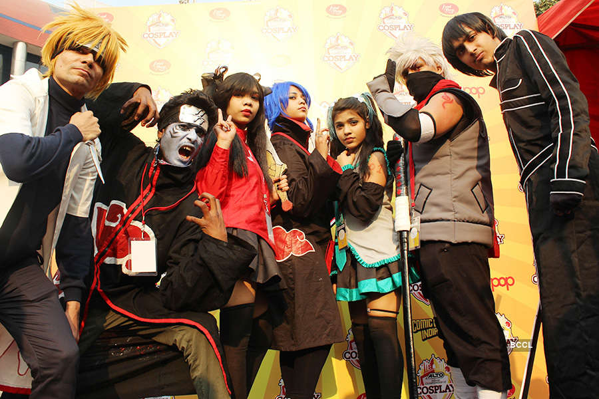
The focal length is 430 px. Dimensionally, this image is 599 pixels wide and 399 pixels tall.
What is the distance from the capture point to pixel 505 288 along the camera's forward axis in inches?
136

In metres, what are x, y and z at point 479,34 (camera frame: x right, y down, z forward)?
(0.93, -0.85, 2.22)

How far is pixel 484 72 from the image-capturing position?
244 centimetres

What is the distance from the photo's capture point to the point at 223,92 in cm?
249

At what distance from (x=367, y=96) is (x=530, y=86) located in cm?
104

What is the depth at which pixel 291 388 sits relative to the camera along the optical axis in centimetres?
235

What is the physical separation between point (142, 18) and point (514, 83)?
3248 mm

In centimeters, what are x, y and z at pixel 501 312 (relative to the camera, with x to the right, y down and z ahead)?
(160, 90, 341)

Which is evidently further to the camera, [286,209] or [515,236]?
[515,236]

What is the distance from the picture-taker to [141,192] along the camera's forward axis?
212 cm

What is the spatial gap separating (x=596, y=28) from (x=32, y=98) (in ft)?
14.5

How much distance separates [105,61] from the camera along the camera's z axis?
2.02 meters

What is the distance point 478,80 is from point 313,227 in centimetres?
235

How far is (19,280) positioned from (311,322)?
1.36 m

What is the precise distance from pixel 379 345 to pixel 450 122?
1.25 meters

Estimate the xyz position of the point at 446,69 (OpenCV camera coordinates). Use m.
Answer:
(0.87, -0.77, 2.53)

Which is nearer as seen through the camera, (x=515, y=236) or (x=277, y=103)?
(x=277, y=103)

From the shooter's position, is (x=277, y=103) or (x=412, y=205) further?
(x=277, y=103)

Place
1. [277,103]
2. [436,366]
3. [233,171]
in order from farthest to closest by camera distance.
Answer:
[436,366] → [277,103] → [233,171]

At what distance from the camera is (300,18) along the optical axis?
12.8 ft

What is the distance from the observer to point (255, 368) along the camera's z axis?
7.82 ft

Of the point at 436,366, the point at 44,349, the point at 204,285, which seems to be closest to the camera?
the point at 44,349

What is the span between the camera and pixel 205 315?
2002 mm
